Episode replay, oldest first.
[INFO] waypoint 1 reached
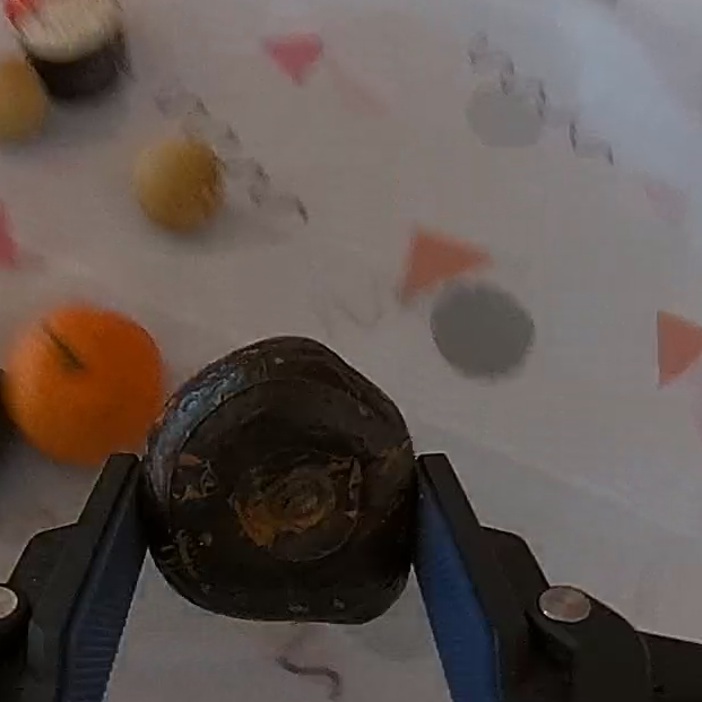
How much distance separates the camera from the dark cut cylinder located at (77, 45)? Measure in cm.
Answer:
about 21.6 centimeters
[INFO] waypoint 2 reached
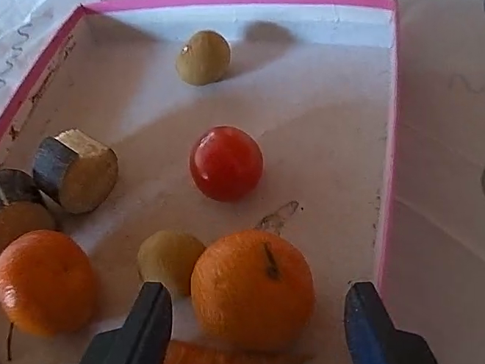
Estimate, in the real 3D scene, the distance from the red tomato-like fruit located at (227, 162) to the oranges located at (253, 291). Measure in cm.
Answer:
about 5.8 centimeters
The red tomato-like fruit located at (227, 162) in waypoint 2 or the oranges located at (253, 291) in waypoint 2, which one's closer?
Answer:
the oranges
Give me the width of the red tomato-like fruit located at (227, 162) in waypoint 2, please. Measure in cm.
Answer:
about 2.9 centimeters
